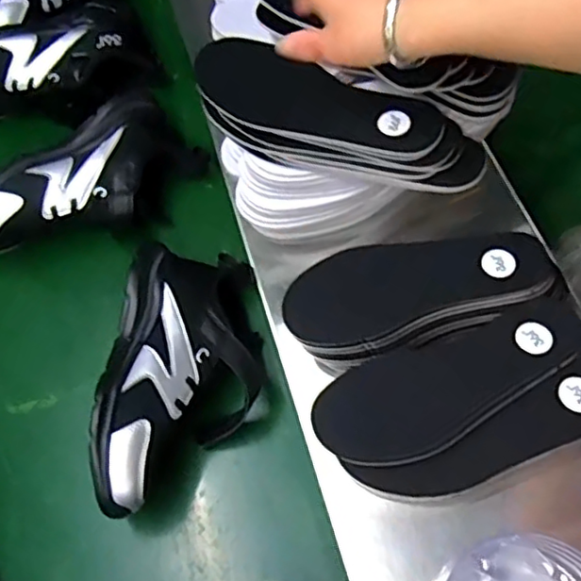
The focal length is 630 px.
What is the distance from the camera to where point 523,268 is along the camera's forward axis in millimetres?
458

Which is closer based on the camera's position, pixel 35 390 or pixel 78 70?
pixel 35 390

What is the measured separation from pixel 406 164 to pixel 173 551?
0.337 m

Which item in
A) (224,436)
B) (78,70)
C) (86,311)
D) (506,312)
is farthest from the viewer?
(78,70)

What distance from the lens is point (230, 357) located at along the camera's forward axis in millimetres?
478

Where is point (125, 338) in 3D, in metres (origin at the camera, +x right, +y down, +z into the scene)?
(-0.123, 0.036, 0.470)

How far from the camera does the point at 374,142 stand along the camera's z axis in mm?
457

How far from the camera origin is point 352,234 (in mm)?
556

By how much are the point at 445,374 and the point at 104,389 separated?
0.239 meters

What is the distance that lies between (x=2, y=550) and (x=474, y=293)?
401 mm

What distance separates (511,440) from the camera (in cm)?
41.0

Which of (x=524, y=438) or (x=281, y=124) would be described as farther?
(x=281, y=124)

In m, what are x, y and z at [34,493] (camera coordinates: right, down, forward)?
(-0.202, 0.160, 0.499)

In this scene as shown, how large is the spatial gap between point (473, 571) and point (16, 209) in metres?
0.454

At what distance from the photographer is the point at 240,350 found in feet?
1.583

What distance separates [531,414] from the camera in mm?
414

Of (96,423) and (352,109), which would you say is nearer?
(96,423)

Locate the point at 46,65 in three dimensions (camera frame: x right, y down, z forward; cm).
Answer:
(-24.9, -23.0, 63.7)

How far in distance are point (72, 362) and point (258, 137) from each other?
255 millimetres

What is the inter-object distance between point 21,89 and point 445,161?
0.447 m

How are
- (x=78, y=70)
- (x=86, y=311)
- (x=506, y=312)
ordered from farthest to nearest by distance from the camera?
(x=78, y=70) > (x=86, y=311) > (x=506, y=312)

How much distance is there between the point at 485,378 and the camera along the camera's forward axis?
16.71 inches

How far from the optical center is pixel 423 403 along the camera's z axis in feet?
1.384
